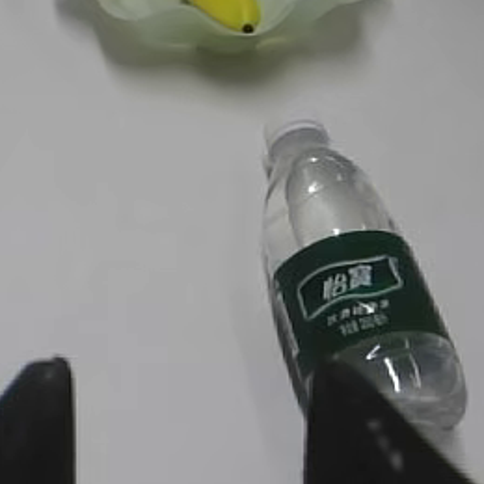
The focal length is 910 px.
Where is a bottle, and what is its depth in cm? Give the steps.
Location: (350, 302)
Opposite edges: (273, 306), (415, 259)
Apparent span = √((415 - 273)² + (306 - 259)²) = 150 px
True span ≈ 6.4 cm
Distance from the camera = focal length · true span / apparent span = 910 · 6.4 / 150 = 38.8 cm
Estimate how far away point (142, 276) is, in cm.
44.0
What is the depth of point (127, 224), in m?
0.462
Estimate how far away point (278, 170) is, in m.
0.457
